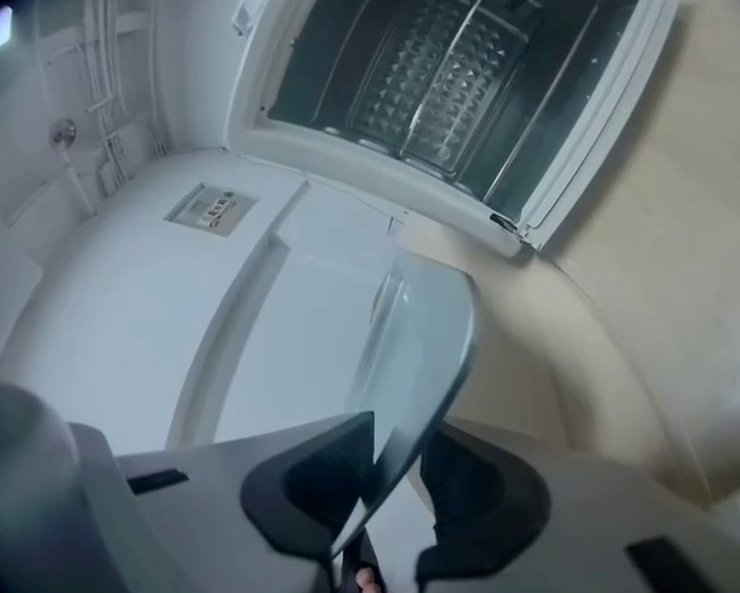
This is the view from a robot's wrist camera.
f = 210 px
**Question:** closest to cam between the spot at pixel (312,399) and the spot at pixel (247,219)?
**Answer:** Measured from the camera, the closer of the spot at pixel (312,399) and the spot at pixel (247,219) is the spot at pixel (312,399).

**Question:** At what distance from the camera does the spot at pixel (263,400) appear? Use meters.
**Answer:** Seen from the camera, the spot at pixel (263,400) lies at a depth of 0.988 m.

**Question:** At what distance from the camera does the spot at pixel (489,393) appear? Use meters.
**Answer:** From where the picture was taken, the spot at pixel (489,393) is about 0.172 m away.

